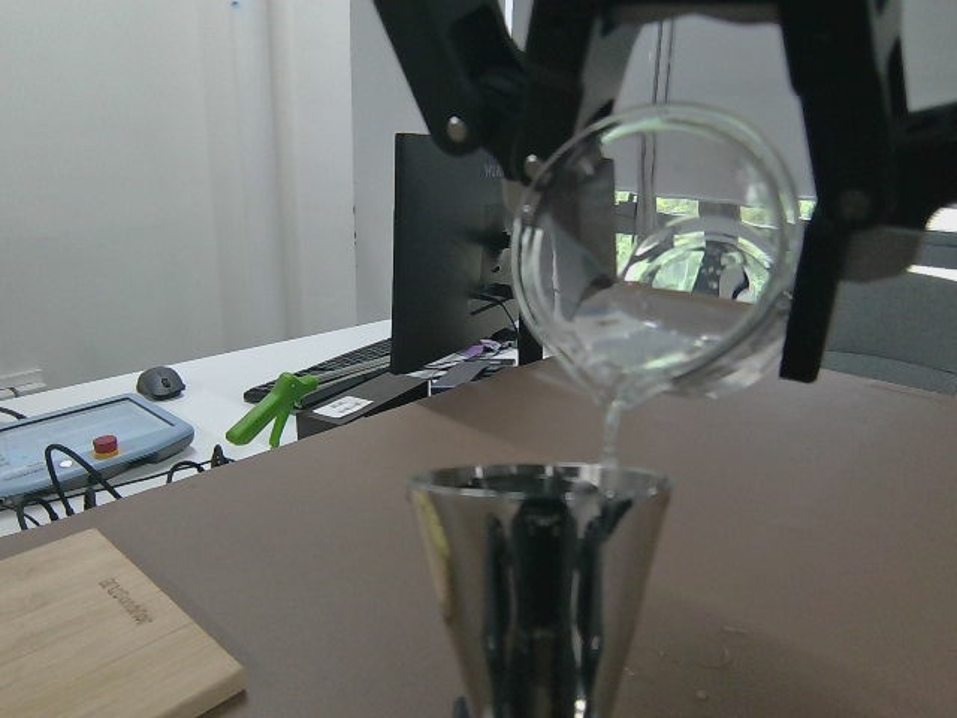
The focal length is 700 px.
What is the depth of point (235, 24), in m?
2.318
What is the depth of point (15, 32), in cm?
211.3
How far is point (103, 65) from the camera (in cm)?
232.2
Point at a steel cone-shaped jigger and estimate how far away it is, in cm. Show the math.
Pixel: (540, 582)
Opposite edges: (435, 590), (645, 590)
Apparent size = 645 - 435 = 210 px
Physical size ≈ 3.8 cm
Depth = focal length · physical size / apparent size = 700 · 3.8 / 210 = 12.7 cm
